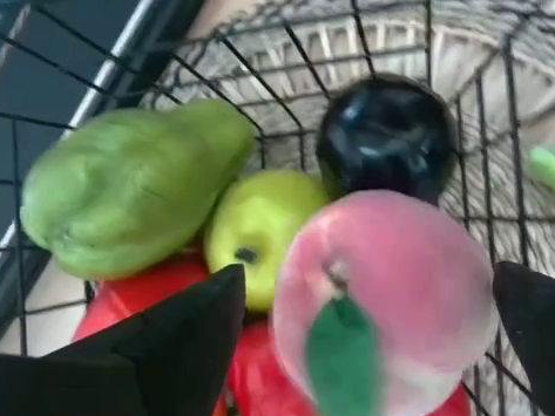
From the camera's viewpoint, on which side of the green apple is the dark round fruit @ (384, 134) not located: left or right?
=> left
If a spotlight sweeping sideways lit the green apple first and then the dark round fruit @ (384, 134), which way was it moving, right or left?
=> right
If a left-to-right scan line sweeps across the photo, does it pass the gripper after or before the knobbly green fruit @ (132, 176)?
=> after
